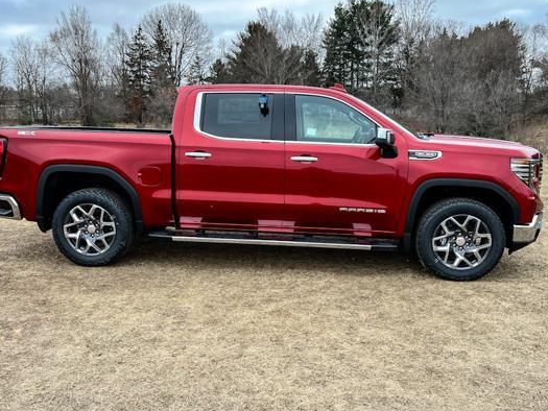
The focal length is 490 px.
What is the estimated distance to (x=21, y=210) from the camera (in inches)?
202

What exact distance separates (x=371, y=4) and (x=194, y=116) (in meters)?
43.4

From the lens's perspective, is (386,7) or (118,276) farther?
(386,7)

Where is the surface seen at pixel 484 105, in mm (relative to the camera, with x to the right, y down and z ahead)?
(12734, -6024, 29548)

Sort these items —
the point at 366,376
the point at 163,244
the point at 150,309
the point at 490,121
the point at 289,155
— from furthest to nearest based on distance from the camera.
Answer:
the point at 490,121 > the point at 163,244 > the point at 289,155 > the point at 150,309 > the point at 366,376

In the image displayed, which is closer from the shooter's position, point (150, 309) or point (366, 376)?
point (366, 376)

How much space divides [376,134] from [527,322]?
84.1 inches

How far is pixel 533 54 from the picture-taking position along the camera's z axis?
125ft

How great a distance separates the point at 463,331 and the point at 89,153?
12.6 ft

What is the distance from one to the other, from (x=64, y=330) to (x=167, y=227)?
5.47 feet

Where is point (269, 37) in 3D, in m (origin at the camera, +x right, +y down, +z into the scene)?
(-0.36, -14.66, 42.47)

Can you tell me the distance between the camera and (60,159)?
4.99m

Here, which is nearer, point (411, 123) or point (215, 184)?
point (215, 184)

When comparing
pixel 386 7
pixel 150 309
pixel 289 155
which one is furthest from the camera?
pixel 386 7

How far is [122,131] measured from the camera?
205 inches

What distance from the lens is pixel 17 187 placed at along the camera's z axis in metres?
5.10

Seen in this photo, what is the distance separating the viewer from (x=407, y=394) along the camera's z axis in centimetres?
293

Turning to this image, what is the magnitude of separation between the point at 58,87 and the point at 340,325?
47602mm

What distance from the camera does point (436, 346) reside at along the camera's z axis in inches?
138

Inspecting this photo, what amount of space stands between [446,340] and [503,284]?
62.4 inches

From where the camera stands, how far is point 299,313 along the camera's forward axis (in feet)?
13.3

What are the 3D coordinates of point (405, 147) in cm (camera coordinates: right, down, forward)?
(129, -57, 480)

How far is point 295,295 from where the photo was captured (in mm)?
4436
